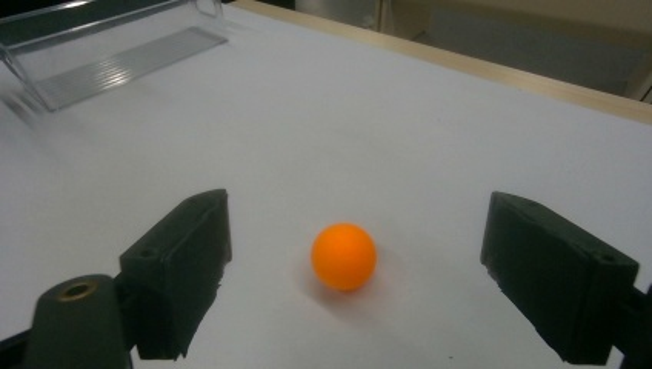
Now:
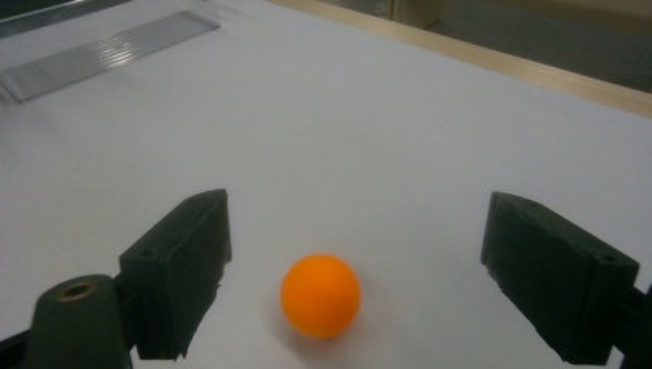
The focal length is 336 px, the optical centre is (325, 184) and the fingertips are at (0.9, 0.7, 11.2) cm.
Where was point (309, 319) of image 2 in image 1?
[335, 272]
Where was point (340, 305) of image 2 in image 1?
[360, 263]
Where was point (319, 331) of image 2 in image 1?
[342, 283]
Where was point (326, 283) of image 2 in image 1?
[349, 245]
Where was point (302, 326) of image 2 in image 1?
[328, 278]
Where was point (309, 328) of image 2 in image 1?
[334, 280]
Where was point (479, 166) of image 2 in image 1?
[473, 164]
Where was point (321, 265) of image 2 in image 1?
[344, 233]
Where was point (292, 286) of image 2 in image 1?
[321, 248]
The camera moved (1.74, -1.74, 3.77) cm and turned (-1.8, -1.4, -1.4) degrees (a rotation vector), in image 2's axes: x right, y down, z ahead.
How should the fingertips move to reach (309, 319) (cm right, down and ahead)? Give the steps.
In image 1: (335, 272)
Lens distortion: small
With the camera's turn undone = (335, 272) rotated by (1.8, 1.4, 1.4) degrees = (341, 261)
Shift in y = 261 - 319 = -58 px
Pixels from centre = 261 - 184 = 77 px
Depth = (focal length × move down - pixels from centre × move ahead) / shift = (336 × (-1.74) - 77 × 3.77) / (-58) = (-584.64 - 290.29) / (-58) = -874.93 / (-58) = 15.1 cm
Right of the camera = (x - centre x) × depth / focal length = (309 - 325) × 15.1 / 336 = -0.7 cm
Down from the camera = (y - centre y) × depth / focal length = (319 - 184) × 15.1 / 336 = 6.1 cm
From the fingertips = (right, down, depth) - fingertips = (-0.7, 6.1, 15.1) - (0.9, 0.7, 11.2) = (-1.6, 5.4, 3.9) cm
Is that point where the fingertips would close? no
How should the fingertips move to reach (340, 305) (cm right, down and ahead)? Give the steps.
In image 1: (360, 263)
Lens distortion: small
With the camera's turn undone = (360, 263) rotated by (1.8, 1.4, 1.4) degrees = (366, 253)
Shift in y = 253 - 305 = -52 px
Pixels from centre = 253 - 184 = 69 px
Depth = (focal length × move down - pixels from centre × move ahead) / shift = (336 × (-1.74) - 69 × 3.77) / (-52) = (-584.64 - 260.13) / (-52) = -844.77 / (-52) = 16.2 cm
Right of the camera = (x - centre x) × depth / focal length = (340 - 325) × 16.2 / 336 = 0.7 cm
Down from the camera = (y - centre y) × depth / focal length = (305 - 184) × 16.2 / 336 = 5.8 cm
From the fingertips = (right, down, depth) - fingertips = (0.7, 5.8, 16.2) - (0.9, 0.7, 11.2) = (-0.2, 5.1, 5.0) cm
Is that point where the fingertips would close? no
